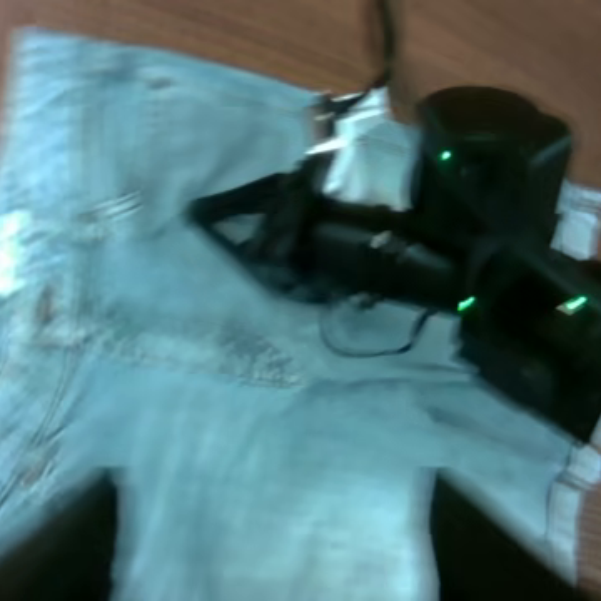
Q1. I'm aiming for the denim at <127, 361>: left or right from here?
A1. left

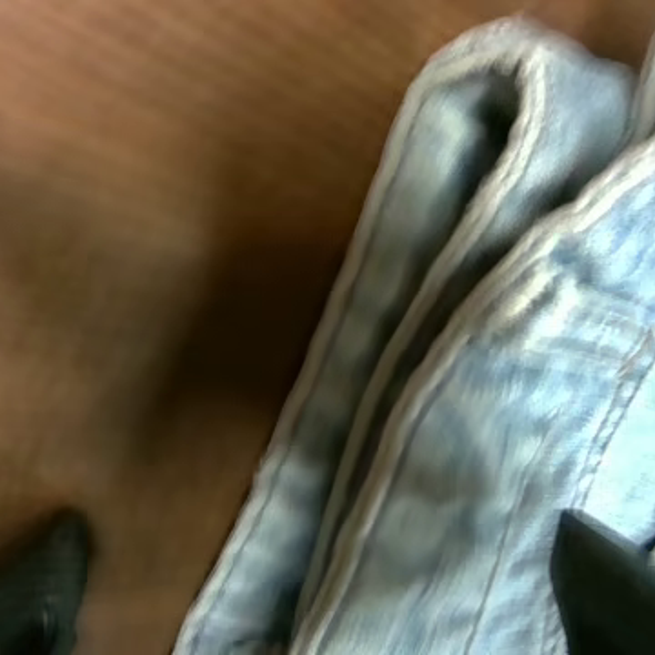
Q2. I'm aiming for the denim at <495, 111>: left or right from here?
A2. right

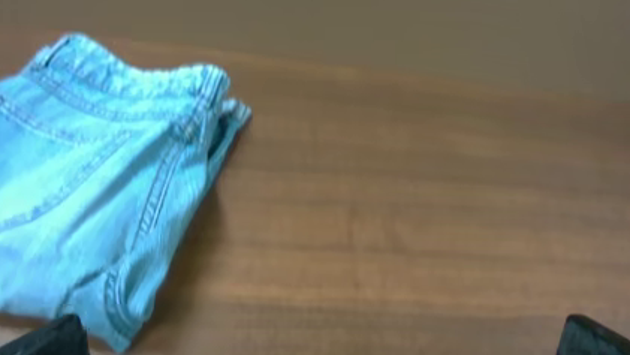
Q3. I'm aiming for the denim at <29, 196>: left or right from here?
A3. left

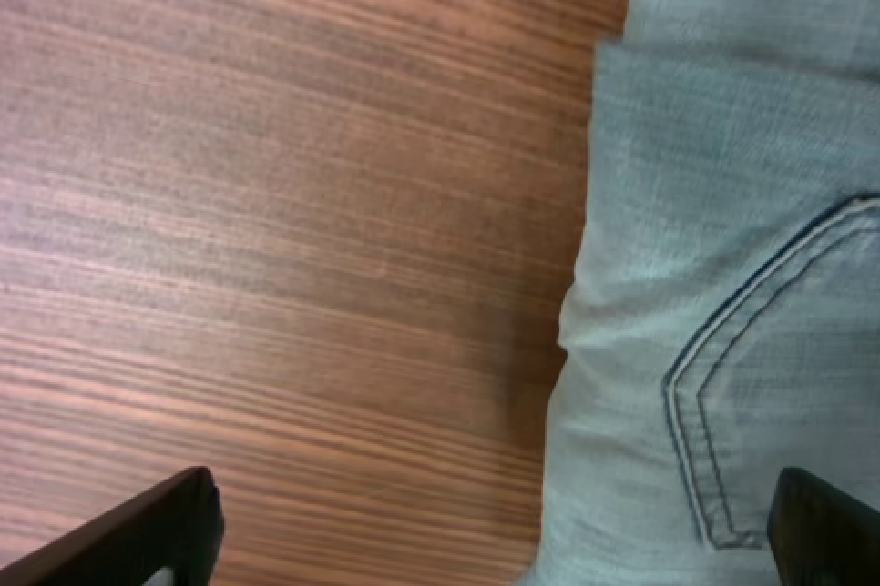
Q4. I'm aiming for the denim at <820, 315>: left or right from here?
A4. right

